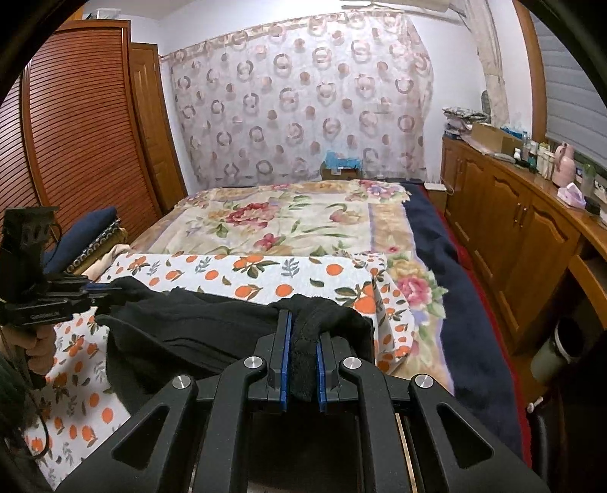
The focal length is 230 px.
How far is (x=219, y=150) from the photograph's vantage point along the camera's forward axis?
1.83 metres

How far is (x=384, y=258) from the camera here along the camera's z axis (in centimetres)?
64.5

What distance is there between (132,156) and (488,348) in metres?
1.62

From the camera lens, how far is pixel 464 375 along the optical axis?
0.35 m

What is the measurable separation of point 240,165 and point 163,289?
74.18 inches

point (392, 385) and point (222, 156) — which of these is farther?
point (222, 156)

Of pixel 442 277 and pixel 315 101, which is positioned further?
pixel 315 101

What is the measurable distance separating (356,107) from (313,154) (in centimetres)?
52.8

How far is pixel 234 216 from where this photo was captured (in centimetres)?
99.9

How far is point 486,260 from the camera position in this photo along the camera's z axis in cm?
103.5

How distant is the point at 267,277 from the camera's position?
0.841ft

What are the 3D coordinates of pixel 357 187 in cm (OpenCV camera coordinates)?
(28.4, -35.2, 110.7)

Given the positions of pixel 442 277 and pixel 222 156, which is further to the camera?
pixel 222 156

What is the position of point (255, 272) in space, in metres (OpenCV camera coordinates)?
(-0.052, 0.015, 0.265)

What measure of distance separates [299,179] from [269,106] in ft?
2.22

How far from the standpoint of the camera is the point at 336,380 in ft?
0.23

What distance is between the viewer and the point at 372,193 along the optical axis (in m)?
1.05

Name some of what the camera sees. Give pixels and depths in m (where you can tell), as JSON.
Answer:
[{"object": "louvred wardrobe", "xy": [75, 132]}, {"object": "dark blue blanket", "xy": [455, 281], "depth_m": 0.549}, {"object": "floral quilt", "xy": [296, 220], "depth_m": 0.896}, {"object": "folded navy cloth", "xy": [86, 228]}, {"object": "black garment", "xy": [197, 325]}]
